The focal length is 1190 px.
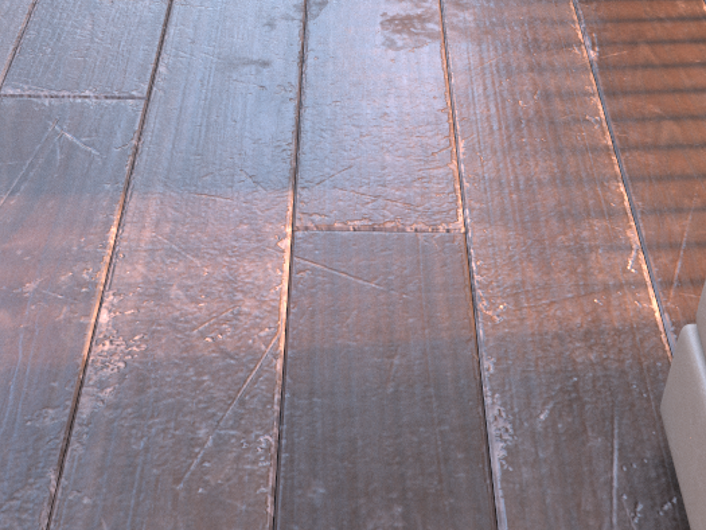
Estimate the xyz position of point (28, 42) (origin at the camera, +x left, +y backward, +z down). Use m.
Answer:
(0.73, -2.64, -0.50)

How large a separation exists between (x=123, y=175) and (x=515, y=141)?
2.59 feet

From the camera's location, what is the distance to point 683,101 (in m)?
2.53

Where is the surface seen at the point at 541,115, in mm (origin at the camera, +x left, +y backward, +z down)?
(-396, -2482, -314)

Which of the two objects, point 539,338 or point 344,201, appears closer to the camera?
point 539,338

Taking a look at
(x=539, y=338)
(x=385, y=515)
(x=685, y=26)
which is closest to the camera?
(x=385, y=515)

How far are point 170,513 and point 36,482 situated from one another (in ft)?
0.68

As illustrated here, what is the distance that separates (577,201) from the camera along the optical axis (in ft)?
7.50

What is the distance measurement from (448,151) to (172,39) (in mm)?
718

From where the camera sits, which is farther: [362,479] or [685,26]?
[685,26]

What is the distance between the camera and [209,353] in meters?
1.99

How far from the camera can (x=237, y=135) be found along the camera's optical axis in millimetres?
2412

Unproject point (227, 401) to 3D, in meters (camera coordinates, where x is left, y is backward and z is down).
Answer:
(0.20, -1.92, 0.21)

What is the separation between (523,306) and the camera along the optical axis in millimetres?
2082

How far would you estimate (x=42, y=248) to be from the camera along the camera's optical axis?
2.16m

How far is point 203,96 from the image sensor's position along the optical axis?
251cm

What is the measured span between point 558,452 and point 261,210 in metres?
0.73

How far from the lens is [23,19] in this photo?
271 cm

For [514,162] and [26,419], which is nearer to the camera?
[26,419]

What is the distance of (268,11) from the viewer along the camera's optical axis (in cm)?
276

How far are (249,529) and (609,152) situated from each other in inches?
43.3

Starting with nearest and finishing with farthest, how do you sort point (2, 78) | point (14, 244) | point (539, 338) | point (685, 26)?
point (539, 338)
point (14, 244)
point (2, 78)
point (685, 26)

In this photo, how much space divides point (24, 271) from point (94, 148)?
1.17ft
